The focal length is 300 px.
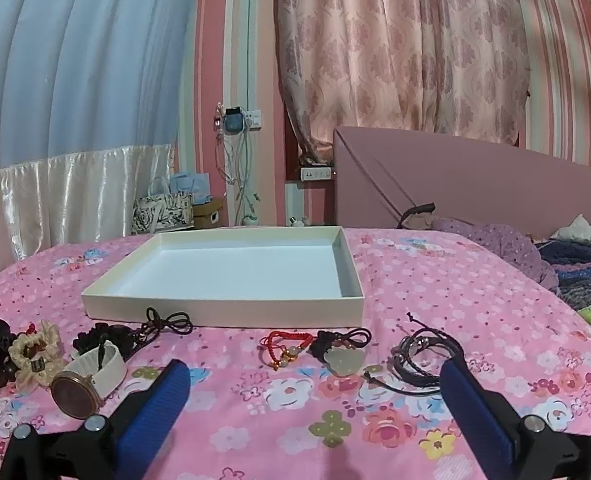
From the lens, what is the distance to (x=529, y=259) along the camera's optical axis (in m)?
0.862

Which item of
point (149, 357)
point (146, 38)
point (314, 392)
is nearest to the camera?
point (314, 392)

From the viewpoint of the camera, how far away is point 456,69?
124.0 centimetres

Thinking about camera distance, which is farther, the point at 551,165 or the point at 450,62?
the point at 551,165

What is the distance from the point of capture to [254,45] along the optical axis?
1251 millimetres

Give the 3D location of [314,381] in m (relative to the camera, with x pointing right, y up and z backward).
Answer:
(0.014, -0.109, -0.215)

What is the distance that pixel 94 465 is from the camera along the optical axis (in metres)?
0.042

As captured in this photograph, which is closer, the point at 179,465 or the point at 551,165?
the point at 179,465

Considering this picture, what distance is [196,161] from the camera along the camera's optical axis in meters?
1.419

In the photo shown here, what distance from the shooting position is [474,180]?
52.46 inches

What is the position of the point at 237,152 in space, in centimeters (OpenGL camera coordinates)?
(-28.1, 42.4, -140.9)

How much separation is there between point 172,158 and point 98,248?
99.8 cm

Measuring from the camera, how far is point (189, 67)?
1.274 meters

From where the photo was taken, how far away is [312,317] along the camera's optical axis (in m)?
0.283

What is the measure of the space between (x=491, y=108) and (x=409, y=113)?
0.511 m

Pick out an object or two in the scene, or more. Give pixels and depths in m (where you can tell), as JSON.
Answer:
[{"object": "bed", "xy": [485, 303], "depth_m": 0.299}, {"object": "pale jade pendant", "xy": [347, 359], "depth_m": 0.235}, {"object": "red string bracelet", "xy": [285, 346]}, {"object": "white-strapped watch", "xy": [86, 380], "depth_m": 0.169}, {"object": "shallow white tray", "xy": [223, 310], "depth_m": 0.283}]

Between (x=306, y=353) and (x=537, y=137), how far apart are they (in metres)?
1.990

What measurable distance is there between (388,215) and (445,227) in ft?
1.054
